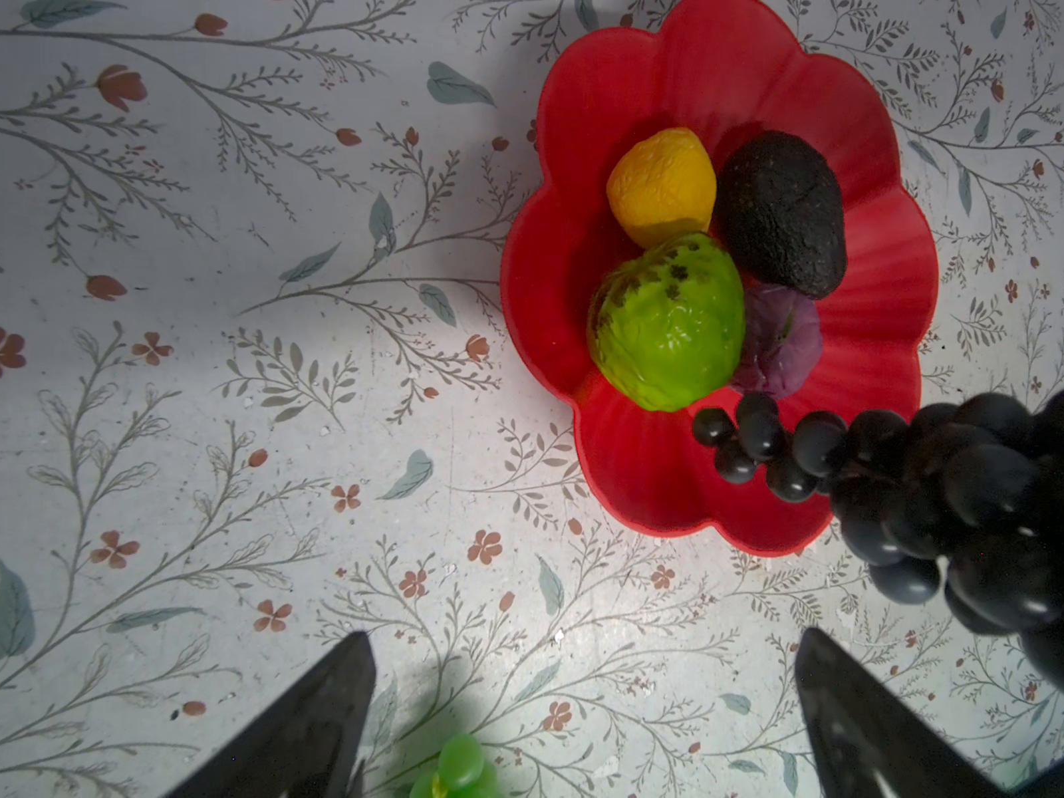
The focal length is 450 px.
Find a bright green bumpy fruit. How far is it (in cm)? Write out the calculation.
Position in the image: (668, 306)
Endpoints: (597, 364), (743, 290)
Size in pixels = √((743 − 597)² + (364 − 290)²) = 164 px
Actual size ≈ 7.0 cm
Depth = focal length × actual size ÷ size in pixels = 450 × 7.0 ÷ 164 = 19.2 cm
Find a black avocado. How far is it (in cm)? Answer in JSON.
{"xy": [779, 203], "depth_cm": 22.5}
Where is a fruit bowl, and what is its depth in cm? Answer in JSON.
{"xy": [721, 76], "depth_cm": 23.4}
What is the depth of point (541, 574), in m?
0.236
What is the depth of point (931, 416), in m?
0.126
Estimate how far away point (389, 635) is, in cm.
21.1
